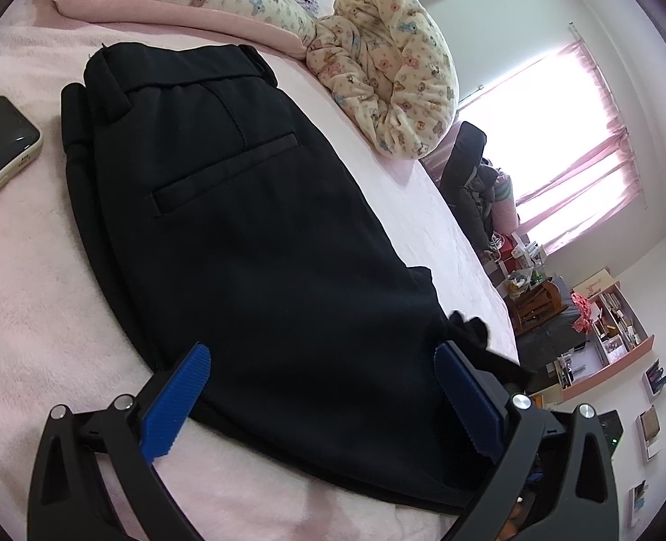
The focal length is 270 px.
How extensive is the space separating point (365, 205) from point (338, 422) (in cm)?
18.9

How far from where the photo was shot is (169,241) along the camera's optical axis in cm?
10.4

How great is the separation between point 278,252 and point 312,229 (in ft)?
0.125

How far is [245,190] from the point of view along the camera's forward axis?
145mm

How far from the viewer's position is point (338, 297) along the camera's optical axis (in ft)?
0.611

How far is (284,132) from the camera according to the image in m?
0.180

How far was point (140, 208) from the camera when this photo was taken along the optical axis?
9.3cm

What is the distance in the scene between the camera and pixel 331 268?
193 mm

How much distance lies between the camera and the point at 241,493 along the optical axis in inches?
3.41

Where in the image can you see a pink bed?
(26,299)

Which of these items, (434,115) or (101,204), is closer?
(101,204)

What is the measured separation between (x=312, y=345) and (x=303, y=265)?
5.1 centimetres

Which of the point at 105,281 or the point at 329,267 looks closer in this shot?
the point at 105,281

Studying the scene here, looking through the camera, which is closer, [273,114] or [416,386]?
[273,114]

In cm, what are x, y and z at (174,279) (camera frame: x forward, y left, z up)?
(10.4, 6.9, -0.4)

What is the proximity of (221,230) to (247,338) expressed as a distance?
0.055m

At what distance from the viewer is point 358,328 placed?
186mm

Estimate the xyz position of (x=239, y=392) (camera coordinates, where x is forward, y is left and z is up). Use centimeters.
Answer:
(11.2, 4.3, -5.7)
